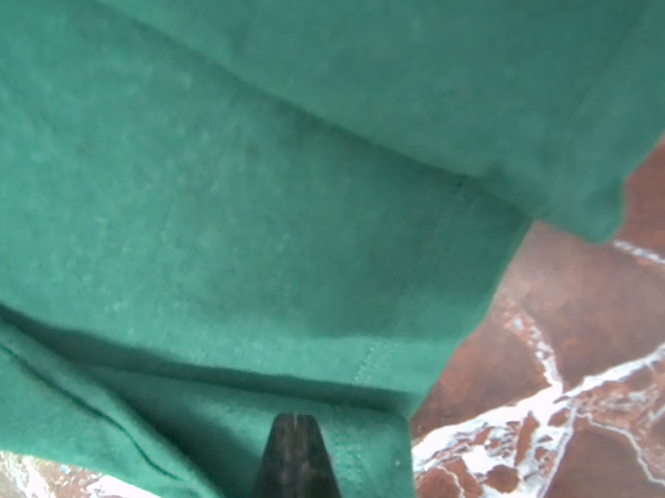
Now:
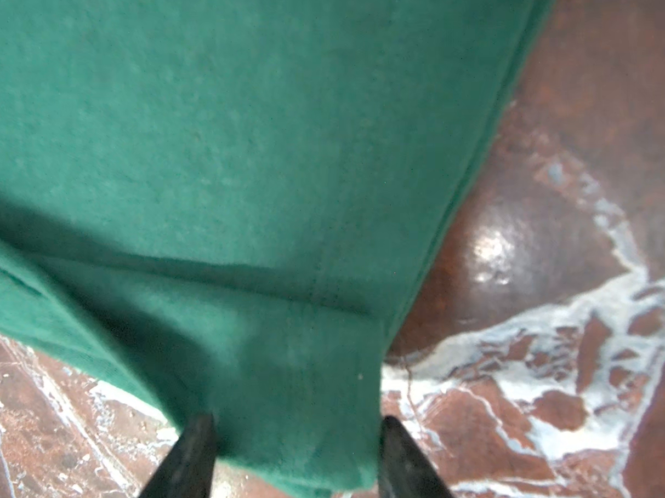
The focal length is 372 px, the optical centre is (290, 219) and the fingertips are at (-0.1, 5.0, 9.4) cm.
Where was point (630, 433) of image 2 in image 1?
[543, 491]
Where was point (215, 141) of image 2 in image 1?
[289, 281]
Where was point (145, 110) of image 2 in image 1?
[232, 252]
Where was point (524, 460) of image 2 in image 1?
out of view
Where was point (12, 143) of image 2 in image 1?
[83, 262]
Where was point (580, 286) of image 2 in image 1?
[523, 395]
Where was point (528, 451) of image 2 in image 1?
out of view
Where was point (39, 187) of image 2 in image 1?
[101, 301]
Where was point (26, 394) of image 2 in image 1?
out of view
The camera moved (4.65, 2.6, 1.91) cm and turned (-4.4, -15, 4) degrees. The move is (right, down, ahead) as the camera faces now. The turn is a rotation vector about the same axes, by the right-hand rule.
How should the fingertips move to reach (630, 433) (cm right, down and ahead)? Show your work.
Same point in image 1: (543, 491)
Lens distortion: small
With the camera's turn undone = (543, 491) rotated by (4.4, 15, -4) degrees = (722, 488)
Parallax in x = 722 - 630 = 92 px
Pixels from centre = 722 - 290 = 432 px
Depth = (focal length * move right - pixels from centre * move ahead) / parallax = (372 * 4.65 - 432 * 1.91) / 92 = (1729.8 - 825.12) / 92 = 904.68 / 92 = 9.8 cm
Right of the camera: about 9.0 cm
Down from the camera: about 5.3 cm
Offset = (right, down, depth) - fingertips = (9.0, 5.3, 9.8) - (-0.1, 5.0, 9.4) = (9.1, 0.3, 0.4) cm
Is that point where the fingertips would close? no
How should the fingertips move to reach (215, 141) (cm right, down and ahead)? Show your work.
Same point in image 1: (289, 281)
Lens distortion: small
With the camera's turn undone = (289, 281) rotated by (4.4, 15, -4) degrees = (392, 250)
Parallax in x = 392 - 215 = 177 px
Pixels from centre = 392 - 290 = 102 px
Depth = (focal length * move right - pixels from centre * move ahead) / parallax = (372 * 4.65 - 102 * 1.91) / 177 = (1729.8 - 194.82) / 177 = 1534.98 / 177 = 8.7 cm
Right of the camera = (x - centre x) * depth / focal length = (215 - 290) * 8.7 / 372 = -1.8 cm
Down from the camera = (y - centre y) * depth / focal length = (141 - 219) * 8.7 / 372 = -1.8 cm
Offset = (right, down, depth) - fingertips = (-1.8, -1.8, 8.7) - (-0.1, 5.0, 9.4) = (-1.7, -6.8, -0.7) cm
Is that point where the fingertips would close? no
